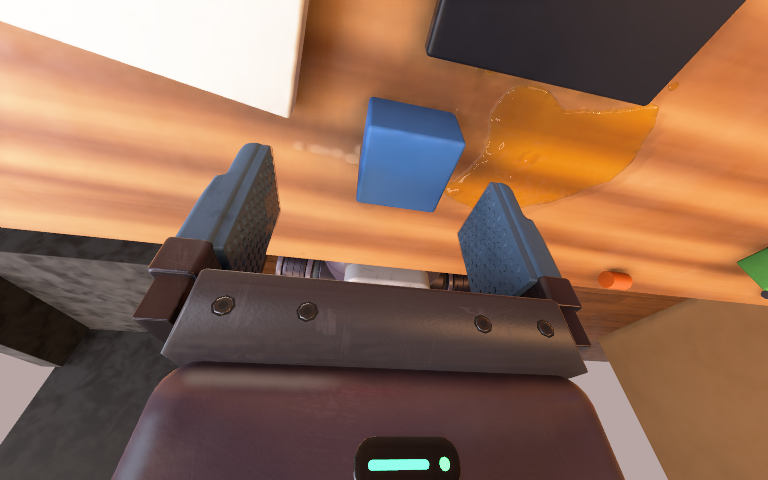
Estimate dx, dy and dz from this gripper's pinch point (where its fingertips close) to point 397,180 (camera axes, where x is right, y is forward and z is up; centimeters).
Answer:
(0.9, 0.6, 0.9)

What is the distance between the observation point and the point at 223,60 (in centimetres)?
10.8

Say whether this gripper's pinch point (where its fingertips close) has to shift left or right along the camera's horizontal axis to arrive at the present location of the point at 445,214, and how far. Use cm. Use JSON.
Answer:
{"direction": "right", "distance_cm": 4.7}

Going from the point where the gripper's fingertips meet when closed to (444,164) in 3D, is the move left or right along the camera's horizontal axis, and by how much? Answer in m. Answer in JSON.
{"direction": "right", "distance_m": 0.031}

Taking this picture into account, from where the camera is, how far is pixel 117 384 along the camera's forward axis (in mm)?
887

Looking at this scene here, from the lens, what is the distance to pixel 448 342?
6.4 cm

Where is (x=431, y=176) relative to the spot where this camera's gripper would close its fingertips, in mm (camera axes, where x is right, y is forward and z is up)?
(26, 4, 11)

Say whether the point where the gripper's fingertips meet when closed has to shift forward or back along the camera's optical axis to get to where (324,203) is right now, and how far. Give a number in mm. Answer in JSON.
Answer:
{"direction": "forward", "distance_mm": 58}

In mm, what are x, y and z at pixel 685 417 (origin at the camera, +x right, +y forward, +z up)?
(2112, 1895, -1243)

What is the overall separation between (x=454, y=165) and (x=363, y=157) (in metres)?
0.043

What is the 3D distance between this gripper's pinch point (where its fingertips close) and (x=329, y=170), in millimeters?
53

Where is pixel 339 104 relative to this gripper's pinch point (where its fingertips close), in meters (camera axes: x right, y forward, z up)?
(-0.020, 0.006, 0.047)

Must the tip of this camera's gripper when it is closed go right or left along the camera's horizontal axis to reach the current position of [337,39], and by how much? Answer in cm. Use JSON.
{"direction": "left", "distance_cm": 1.8}

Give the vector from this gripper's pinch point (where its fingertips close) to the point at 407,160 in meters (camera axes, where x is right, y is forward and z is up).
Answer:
(0.013, -0.003, 0.016)

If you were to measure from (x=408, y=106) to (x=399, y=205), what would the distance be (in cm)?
4.9

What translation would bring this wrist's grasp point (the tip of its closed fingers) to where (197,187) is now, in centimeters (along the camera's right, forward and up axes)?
(-11.9, 4.6, 1.3)

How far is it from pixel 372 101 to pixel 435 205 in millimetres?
61

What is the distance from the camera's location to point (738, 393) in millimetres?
1666

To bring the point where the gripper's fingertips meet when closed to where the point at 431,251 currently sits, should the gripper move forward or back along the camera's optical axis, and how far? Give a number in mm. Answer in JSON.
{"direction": "forward", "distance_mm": 103}

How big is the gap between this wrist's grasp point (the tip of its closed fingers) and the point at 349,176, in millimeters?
49
